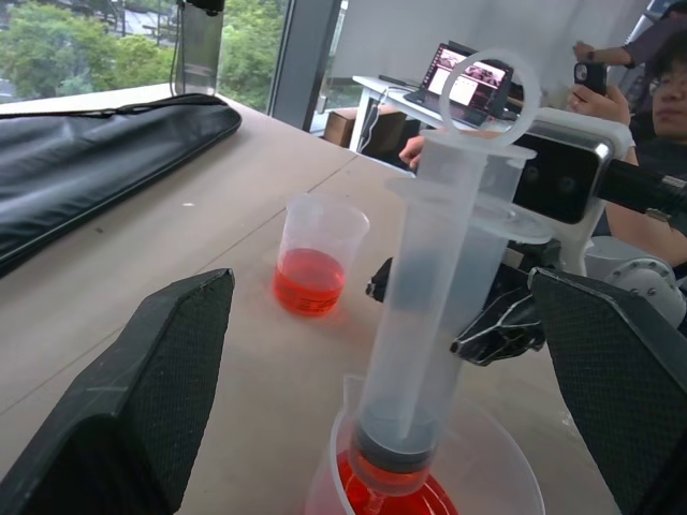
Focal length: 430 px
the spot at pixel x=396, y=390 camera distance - 16.9 cm
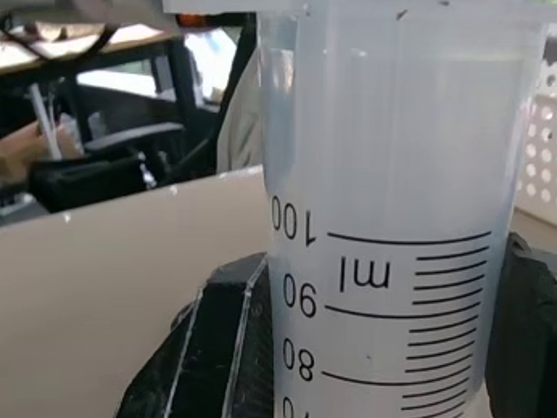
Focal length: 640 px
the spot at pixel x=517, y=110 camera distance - 7.6 cm
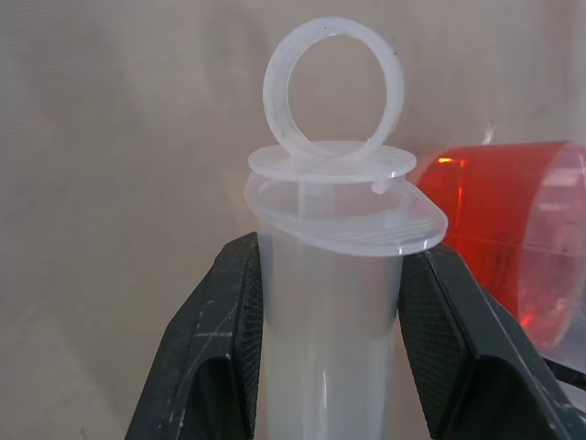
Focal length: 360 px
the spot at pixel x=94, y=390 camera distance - 9.9 cm
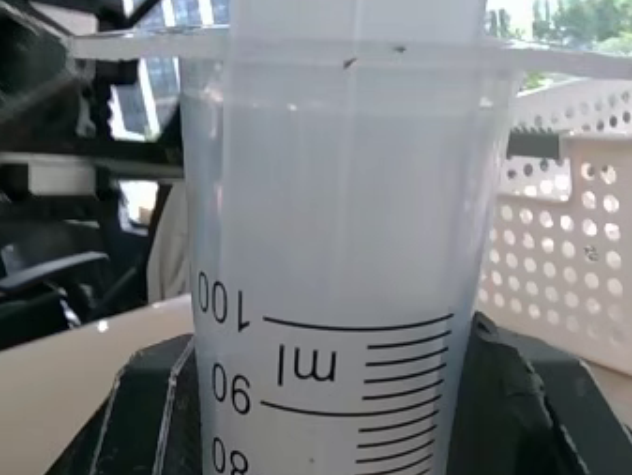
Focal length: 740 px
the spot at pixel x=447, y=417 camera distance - 8.5 cm
